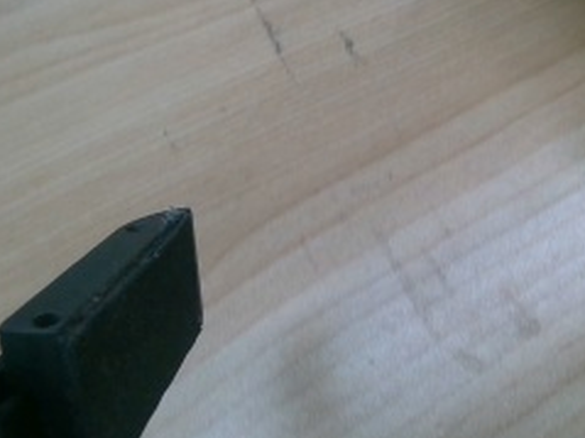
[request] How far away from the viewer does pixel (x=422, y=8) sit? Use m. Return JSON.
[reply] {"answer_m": 0.168}
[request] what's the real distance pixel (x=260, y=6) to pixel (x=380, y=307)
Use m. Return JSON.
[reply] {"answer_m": 0.114}
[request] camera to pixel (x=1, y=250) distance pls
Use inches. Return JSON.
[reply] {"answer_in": 6.7}
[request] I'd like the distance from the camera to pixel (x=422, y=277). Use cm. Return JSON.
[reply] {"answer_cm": 13.4}
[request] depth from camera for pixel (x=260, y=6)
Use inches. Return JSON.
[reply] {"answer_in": 7.3}
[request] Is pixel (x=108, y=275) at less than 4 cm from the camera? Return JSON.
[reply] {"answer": false}
